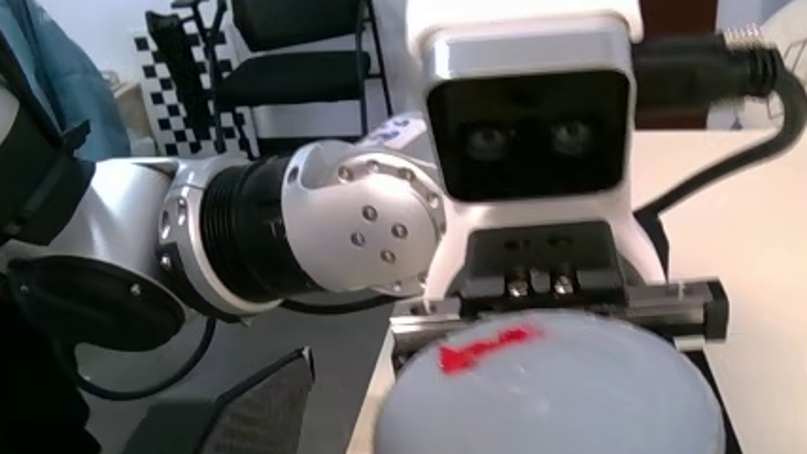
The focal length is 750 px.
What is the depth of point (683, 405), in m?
0.102
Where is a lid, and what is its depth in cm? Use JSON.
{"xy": [550, 443], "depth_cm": 9.6}
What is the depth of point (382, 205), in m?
0.266
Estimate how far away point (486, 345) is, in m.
0.114
